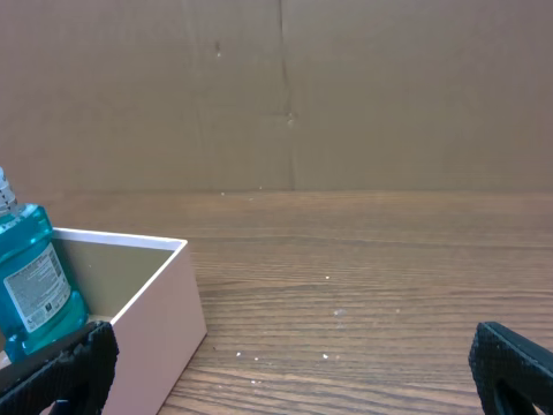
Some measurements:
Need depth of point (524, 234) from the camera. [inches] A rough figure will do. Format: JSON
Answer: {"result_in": 18}
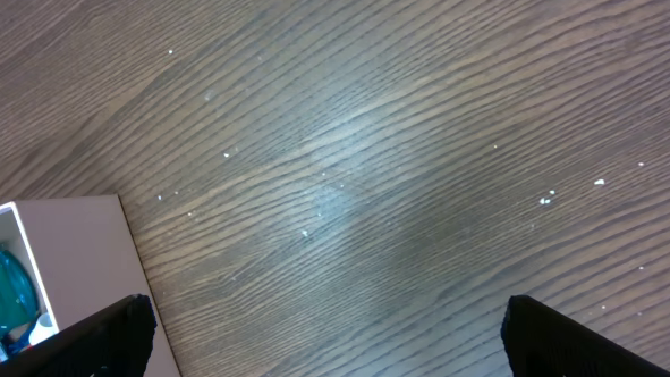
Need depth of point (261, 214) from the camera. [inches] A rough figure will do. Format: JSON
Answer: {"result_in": 13}
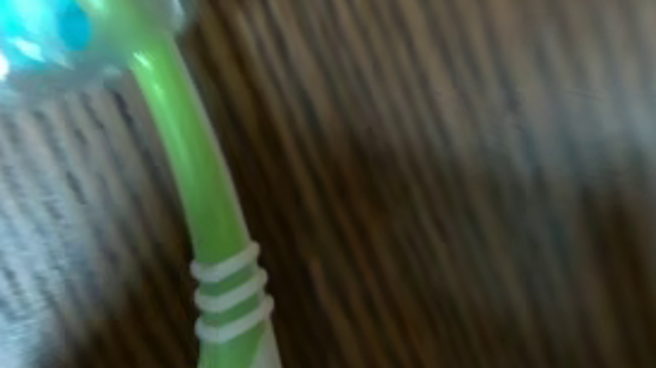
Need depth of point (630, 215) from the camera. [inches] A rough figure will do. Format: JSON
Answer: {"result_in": 4}
